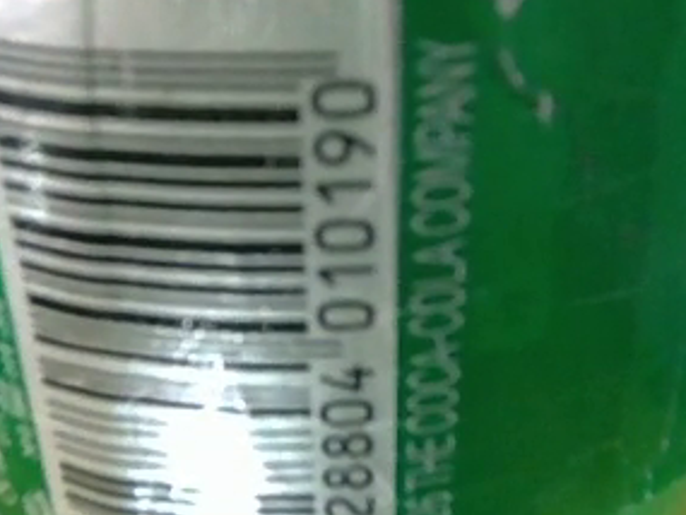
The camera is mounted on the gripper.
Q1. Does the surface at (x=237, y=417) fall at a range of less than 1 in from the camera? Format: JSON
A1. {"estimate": false}

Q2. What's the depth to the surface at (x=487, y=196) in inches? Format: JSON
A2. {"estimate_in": 1.9}

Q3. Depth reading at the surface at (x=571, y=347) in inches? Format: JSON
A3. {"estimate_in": 2.2}

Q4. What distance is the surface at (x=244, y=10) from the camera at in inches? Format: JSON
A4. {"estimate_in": 1.7}

